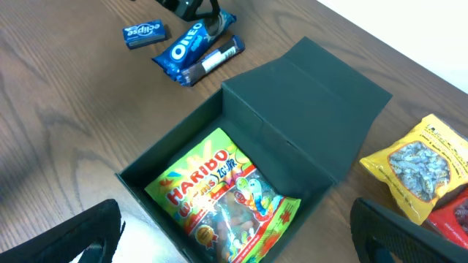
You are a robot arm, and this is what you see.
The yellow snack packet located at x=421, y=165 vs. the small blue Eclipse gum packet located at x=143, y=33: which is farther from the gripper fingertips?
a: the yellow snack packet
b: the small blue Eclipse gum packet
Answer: b
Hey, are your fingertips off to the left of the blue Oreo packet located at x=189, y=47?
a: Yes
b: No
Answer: b
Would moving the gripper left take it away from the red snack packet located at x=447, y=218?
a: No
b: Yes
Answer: b
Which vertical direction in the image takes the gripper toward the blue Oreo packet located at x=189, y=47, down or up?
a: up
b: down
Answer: a
